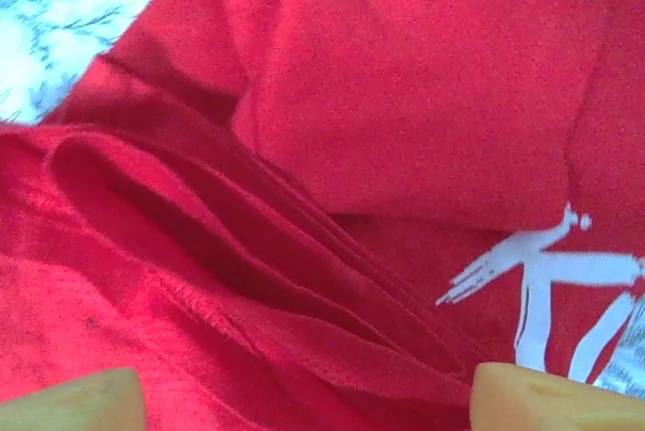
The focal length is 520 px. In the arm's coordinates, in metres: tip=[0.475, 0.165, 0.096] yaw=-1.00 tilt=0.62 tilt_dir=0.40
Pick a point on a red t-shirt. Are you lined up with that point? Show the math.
Red t-shirt: at (403, 142)
Spot straight below the gripper: (286, 355)
Error right in the image ≈ 0.039 m
Error up in the image ≈ 0.062 m
Image right, in the arm's axes = (cos(yaw), sin(yaw)) = (cos(-1.00), sin(-1.00)) = (0.540, -0.841)
Image up, in the arm's axes = (-sin(yaw), cos(yaw)) = (0.841, 0.540)
Move = error right × image right + error up × image up = 0.039 × (0.540, -0.841) + 0.062 × (0.841, 0.540) = (0.073, 0.001) m
New position = tip + move = (0.475, 0.165) + (0.073, 0.001) = (0.548, 0.166) m
Distance to move = √(0.073² + 0.001²) = 0.073 m
Lined up (within 0.02 m)? 0.073 ≥ 0.02, so no
